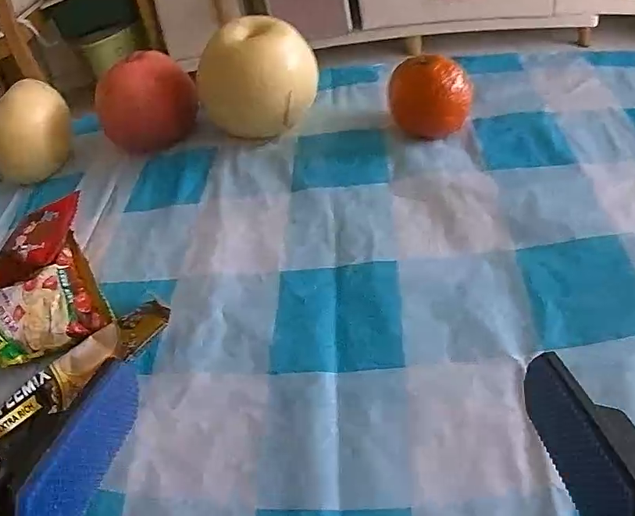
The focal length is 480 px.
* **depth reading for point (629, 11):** 106.2 cm
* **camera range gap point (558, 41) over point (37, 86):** 84.7 cm
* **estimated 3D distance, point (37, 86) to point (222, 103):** 16.5 cm
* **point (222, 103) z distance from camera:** 28.9 cm
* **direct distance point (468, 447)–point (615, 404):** 6.1 cm
